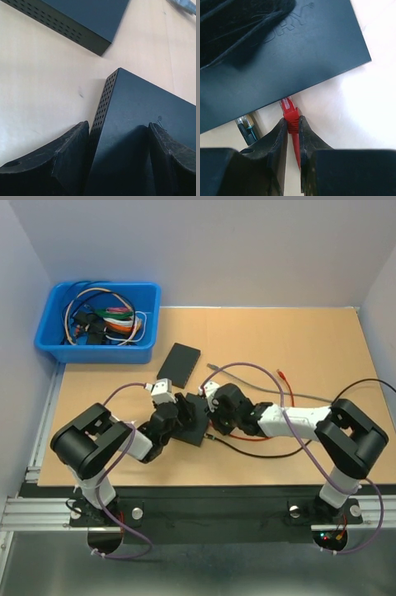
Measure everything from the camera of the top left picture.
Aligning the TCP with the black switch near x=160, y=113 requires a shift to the right.
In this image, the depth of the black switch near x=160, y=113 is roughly 15.3 centimeters.
